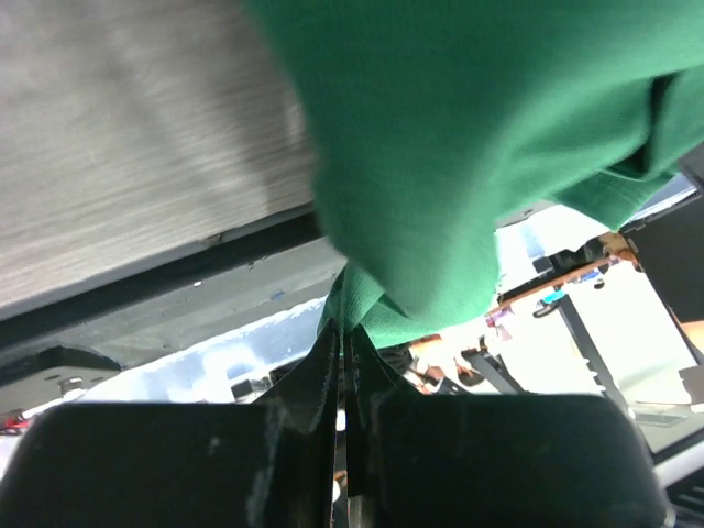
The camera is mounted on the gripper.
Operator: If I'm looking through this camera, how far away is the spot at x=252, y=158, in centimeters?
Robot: 10.4 centimeters
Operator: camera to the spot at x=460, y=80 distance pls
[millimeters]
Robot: 82 millimeters
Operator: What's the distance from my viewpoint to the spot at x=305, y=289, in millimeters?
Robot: 246 millimeters
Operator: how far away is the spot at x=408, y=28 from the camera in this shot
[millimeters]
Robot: 74 millimeters
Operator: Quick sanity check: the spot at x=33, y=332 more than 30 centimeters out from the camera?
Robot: Nope
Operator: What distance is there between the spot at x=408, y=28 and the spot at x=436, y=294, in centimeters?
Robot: 7.6 centimeters
